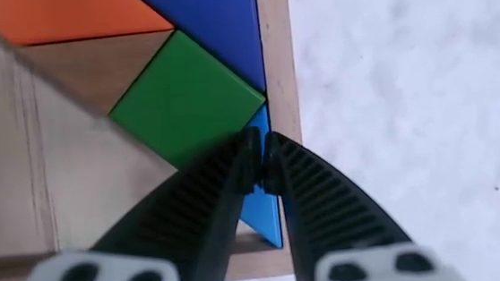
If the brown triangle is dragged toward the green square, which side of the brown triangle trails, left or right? Left.
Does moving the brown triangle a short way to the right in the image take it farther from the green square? No.
